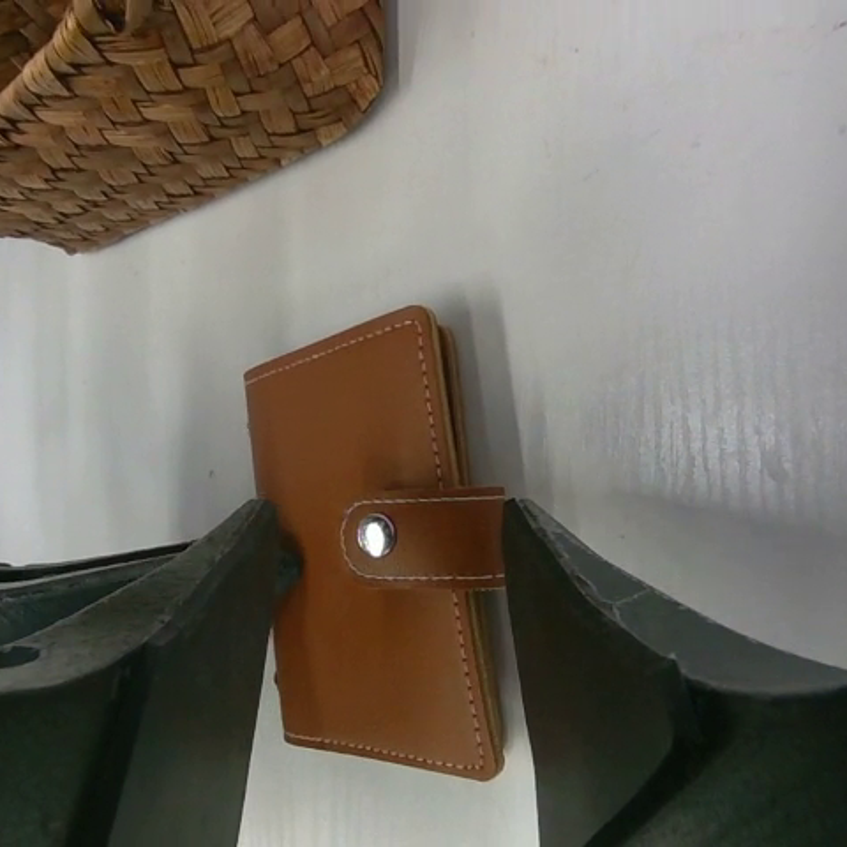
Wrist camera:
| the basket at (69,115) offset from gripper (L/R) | Left by 77 mm. |
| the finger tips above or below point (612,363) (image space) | Below. |
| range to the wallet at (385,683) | 183 mm. |
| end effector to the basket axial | 92 mm. |
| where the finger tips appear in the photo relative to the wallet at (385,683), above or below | Above. |
